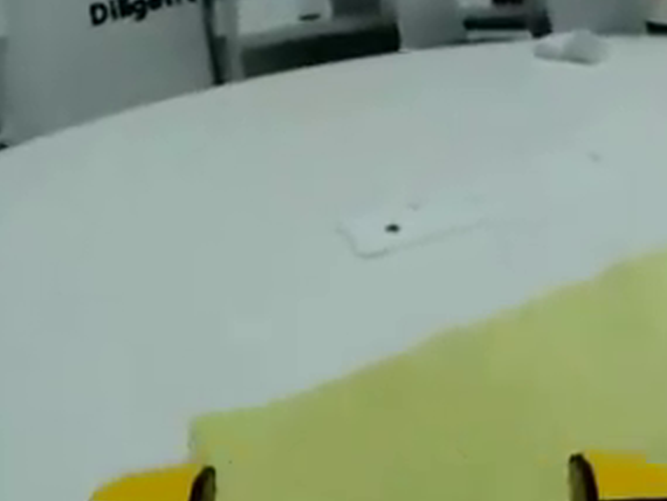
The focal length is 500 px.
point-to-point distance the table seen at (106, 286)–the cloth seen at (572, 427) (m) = 0.300
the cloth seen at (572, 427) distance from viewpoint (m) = 0.181
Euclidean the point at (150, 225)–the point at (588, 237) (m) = 0.336
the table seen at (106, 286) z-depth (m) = 0.325
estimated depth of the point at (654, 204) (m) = 0.333
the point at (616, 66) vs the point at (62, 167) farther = point at (616, 66)
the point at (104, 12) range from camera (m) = 1.995
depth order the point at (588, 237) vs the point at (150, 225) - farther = point at (150, 225)
